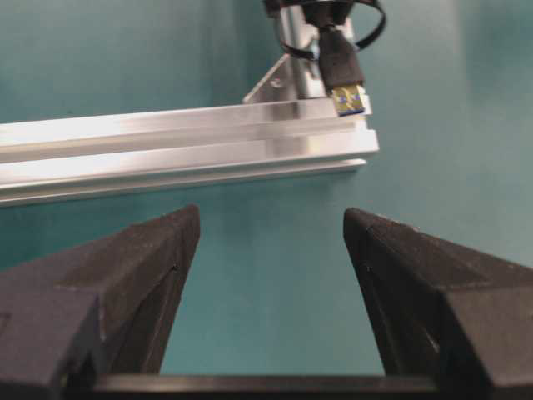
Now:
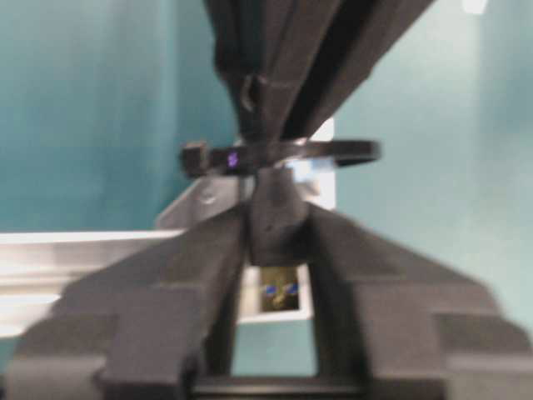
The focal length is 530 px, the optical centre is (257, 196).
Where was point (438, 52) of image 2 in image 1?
out of view
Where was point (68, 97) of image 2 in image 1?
[175, 41]
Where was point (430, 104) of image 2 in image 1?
[429, 22]
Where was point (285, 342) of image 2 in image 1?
[352, 193]
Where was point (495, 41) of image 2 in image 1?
out of view
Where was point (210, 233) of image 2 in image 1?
on the gripper
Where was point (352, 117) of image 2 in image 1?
hidden
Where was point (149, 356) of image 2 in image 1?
on the gripper
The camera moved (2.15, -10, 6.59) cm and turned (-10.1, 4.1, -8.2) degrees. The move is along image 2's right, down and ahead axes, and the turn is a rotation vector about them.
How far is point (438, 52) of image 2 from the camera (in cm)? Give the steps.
In image 1: out of view, so can't triangulate
Estimated depth ≈ 22.7 cm
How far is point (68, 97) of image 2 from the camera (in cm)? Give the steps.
In image 1: (175, 41)
Lens distortion: small
Corrected for the turn = (175, 41) rotated by (10.1, -4.1, 8.2) degrees = (160, -84)
Shift in y = -84 − 97 = -181 px
Pixels from centre = -84 − 196 = -280 px
Depth = (focal length × move down − pixels from centre × move ahead) / shift = (530 × (-10) − (-280) × 6.59) / (-181) = (-5300 − (-1845.2)) / (-181) = -3454.8 / (-181) = 19.1 cm
